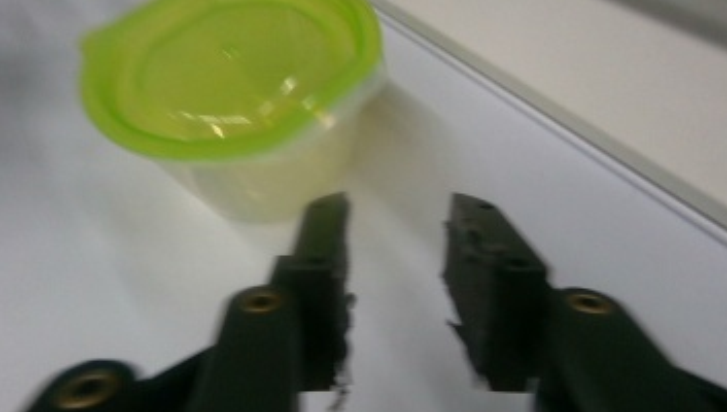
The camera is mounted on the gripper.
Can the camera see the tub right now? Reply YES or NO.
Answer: YES
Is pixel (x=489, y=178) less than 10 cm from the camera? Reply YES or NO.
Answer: NO
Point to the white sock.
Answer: I don't see the white sock anywhere in the frame.
